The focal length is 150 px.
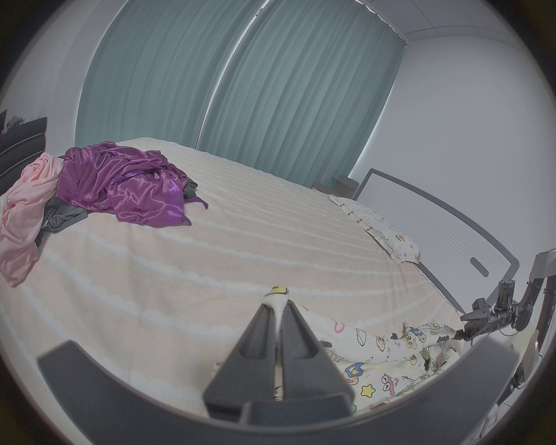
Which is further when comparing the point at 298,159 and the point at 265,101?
the point at 298,159

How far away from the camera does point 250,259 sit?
0.941 ft

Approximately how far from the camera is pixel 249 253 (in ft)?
0.987

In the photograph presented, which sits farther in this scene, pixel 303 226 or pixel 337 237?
pixel 337 237

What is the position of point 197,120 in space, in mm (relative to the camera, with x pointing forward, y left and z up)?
(1060, 693, 890)

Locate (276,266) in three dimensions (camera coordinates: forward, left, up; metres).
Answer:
(0.297, 0.002, -0.090)

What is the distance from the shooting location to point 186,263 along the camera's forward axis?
216 mm

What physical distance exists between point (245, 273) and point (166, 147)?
0.983 m

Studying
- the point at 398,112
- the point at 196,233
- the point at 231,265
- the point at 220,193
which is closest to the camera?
the point at 231,265

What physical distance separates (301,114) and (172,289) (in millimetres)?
1562

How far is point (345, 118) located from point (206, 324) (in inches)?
73.12

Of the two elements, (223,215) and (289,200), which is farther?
(289,200)

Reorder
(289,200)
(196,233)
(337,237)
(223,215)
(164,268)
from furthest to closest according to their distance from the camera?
(289,200), (337,237), (223,215), (196,233), (164,268)

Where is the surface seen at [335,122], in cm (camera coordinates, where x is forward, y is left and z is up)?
(131.4, -59.7, 102.6)

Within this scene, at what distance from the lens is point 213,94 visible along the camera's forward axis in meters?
0.970

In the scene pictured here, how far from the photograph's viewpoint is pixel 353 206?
100.7 cm

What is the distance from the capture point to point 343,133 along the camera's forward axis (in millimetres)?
1401

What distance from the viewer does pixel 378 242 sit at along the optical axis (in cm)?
73.9

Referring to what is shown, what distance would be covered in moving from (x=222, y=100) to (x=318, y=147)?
102.8 centimetres

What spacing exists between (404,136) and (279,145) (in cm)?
120.7

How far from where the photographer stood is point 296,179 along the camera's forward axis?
157.8cm

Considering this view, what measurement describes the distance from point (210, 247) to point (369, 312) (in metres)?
0.370

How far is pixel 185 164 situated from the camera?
597mm
